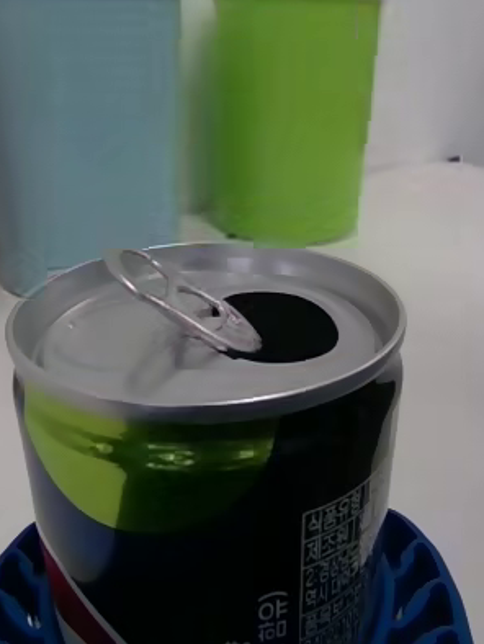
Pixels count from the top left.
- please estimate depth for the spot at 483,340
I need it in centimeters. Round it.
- Roughly 45 centimeters.
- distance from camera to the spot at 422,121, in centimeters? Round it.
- That's 92 centimeters.
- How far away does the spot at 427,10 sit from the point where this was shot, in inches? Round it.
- 33 inches, roughly.
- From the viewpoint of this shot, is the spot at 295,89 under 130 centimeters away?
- Yes.
